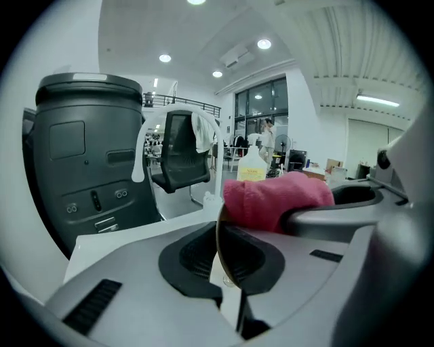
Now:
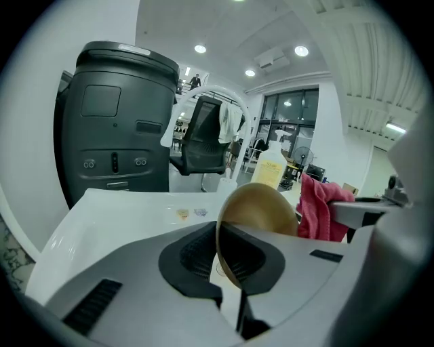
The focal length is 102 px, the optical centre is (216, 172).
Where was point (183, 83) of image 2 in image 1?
[153, 95]
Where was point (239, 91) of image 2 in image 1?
[209, 93]
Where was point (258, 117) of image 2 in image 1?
[233, 115]
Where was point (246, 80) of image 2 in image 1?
[214, 81]
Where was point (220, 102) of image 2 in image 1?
[190, 112]
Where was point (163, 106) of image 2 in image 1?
[131, 129]
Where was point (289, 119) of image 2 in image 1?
[263, 111]
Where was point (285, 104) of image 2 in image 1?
[256, 97]
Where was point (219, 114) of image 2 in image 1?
[192, 124]
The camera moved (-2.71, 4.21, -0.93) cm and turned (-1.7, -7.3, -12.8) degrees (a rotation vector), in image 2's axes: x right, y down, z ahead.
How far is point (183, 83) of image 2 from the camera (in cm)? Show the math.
In image 1: (153, 95)
Lens distortion: too large to triangulate
Depth by eye ≈ 416.2 cm
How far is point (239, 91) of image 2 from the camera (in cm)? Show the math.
In image 1: (209, 93)
Lens distortion: too large to triangulate
Depth by eye ≈ 538.7 cm
